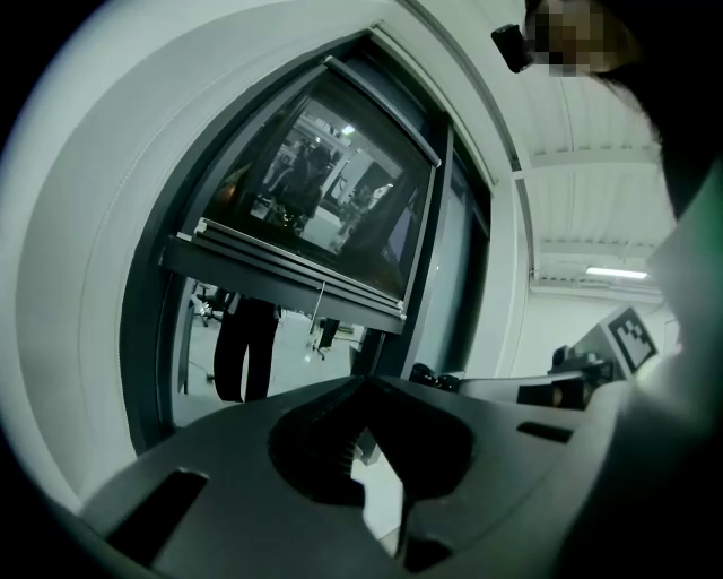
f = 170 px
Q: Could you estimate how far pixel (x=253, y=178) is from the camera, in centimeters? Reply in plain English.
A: Along the camera's viewing axis, pixel (x=253, y=178) is 31.7cm out.
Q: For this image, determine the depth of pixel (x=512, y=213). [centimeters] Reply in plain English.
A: The depth of pixel (x=512, y=213) is 108.8cm.
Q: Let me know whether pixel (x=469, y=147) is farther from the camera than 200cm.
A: no
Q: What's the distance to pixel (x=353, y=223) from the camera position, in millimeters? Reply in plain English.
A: Pixel (x=353, y=223) has a depth from the camera of 491mm.
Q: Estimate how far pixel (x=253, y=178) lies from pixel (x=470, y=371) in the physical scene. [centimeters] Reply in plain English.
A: Measured in 3D, the distance from pixel (x=470, y=371) to pixel (x=253, y=178) is 152.7cm.
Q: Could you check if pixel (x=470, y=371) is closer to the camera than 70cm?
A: no
